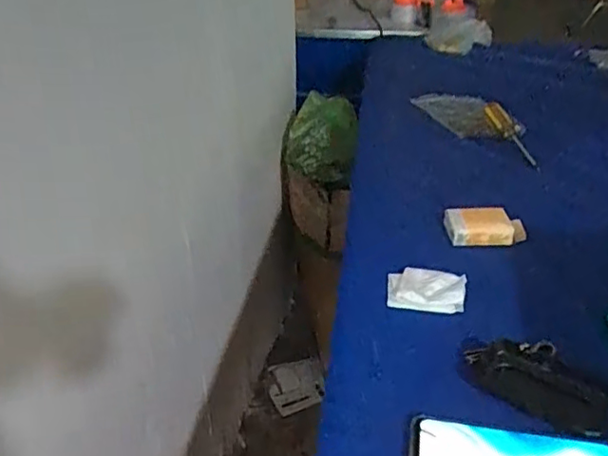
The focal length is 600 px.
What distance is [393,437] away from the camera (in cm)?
49.6

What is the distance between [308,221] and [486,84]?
48.6 cm

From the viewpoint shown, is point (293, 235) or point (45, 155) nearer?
point (45, 155)

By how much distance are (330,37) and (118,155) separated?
3.955 feet

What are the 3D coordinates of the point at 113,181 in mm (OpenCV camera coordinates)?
(-188, -46, 596)

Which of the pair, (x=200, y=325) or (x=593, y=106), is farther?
(x=593, y=106)

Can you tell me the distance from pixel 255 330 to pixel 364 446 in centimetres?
118.1

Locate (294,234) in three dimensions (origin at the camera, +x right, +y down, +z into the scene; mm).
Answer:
(-22, 15, 1457)

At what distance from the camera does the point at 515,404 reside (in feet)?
1.736

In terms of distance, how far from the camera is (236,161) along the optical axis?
38.87 inches

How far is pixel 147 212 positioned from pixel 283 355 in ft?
3.412

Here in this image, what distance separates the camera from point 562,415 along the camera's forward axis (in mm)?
511

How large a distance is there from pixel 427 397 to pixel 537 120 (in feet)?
2.726

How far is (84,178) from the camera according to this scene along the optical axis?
0.566 m

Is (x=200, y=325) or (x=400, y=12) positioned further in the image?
(x=400, y=12)

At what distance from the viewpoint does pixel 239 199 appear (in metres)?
1.031

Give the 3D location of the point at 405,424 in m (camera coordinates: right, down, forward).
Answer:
(0.085, 0.166, 0.510)

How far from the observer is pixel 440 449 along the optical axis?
1.583 feet

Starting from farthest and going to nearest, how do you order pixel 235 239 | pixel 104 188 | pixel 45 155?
1. pixel 235 239
2. pixel 104 188
3. pixel 45 155

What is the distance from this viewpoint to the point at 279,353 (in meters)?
1.653

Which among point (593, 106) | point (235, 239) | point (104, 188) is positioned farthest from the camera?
point (593, 106)

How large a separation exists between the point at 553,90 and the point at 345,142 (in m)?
0.442

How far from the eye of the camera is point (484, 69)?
1.279 m
